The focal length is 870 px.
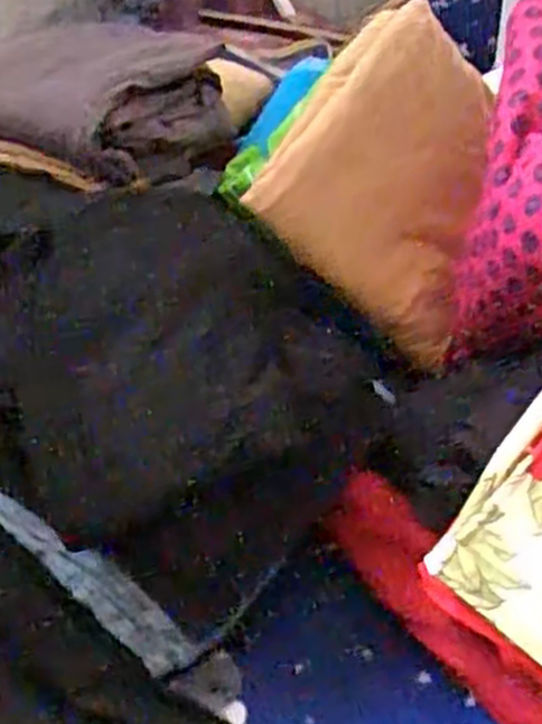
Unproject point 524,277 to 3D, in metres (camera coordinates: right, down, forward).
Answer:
(0.203, -0.067, 0.689)

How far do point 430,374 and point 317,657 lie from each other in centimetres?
25.3

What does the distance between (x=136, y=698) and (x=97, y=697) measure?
0.026m

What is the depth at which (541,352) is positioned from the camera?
705 millimetres

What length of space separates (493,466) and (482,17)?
111.1 centimetres

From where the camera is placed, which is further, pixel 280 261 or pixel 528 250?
pixel 280 261

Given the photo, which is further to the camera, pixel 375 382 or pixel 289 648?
pixel 375 382

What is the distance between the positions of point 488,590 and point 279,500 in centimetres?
20.3

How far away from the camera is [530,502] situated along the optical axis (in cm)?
56.4

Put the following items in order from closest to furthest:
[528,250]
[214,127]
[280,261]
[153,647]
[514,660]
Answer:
1. [514,660]
2. [153,647]
3. [528,250]
4. [280,261]
5. [214,127]

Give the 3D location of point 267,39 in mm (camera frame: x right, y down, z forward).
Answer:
(-6, -567, 1549)

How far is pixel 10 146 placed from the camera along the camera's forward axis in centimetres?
83.1

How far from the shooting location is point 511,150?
2.287 ft

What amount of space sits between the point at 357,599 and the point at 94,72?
0.568 m

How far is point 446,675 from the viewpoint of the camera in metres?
0.608

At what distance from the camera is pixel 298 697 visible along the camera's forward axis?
0.597 m

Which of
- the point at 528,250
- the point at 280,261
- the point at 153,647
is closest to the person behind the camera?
the point at 153,647

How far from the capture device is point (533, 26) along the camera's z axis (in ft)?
2.401

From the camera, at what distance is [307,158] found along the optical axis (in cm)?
77.5

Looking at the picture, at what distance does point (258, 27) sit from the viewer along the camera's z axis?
61.37 inches

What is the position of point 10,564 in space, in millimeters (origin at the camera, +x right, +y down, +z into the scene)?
(-190, 148, 636)

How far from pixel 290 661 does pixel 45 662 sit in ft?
0.559

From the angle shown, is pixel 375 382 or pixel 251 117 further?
pixel 251 117
